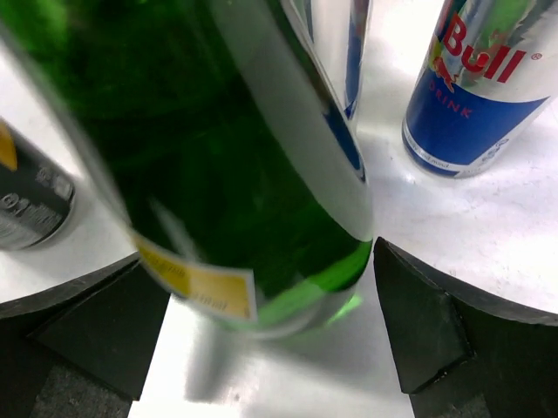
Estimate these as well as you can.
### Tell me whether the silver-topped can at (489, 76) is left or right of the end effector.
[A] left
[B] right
B

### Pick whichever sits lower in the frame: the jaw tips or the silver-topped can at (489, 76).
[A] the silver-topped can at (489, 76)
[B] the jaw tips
B

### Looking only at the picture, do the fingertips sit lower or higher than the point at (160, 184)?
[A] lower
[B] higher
A

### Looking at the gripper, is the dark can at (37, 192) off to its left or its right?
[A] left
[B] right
A

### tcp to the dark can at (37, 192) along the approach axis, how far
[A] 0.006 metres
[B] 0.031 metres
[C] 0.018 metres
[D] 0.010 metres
B

